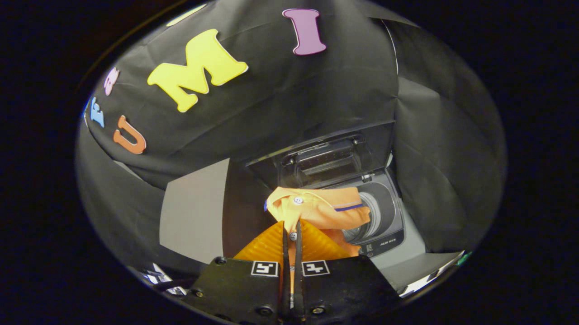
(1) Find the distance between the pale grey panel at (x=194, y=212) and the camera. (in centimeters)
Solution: 27.1 centimeters.
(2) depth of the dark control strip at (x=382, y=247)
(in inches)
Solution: 11.3 inches.
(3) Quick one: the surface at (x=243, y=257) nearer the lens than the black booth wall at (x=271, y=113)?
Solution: Yes.
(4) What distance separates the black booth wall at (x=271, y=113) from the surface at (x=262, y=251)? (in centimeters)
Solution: 60.4 centimeters.
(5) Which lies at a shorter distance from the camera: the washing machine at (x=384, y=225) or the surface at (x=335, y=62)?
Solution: The washing machine at (x=384, y=225).
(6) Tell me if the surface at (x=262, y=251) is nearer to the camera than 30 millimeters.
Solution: No.
